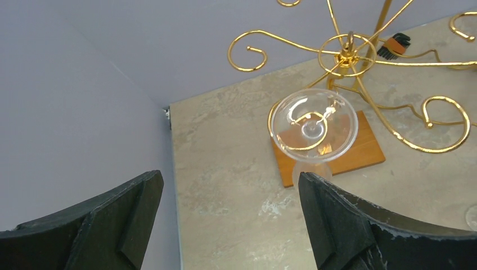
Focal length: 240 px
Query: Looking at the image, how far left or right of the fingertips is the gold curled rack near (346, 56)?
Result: Close to 4.6 inches to the right.
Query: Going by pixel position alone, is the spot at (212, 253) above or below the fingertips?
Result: The spot at (212, 253) appears below the fingertips in the image.
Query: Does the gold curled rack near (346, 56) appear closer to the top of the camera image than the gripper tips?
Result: Yes.
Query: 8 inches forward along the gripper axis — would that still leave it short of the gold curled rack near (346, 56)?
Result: No
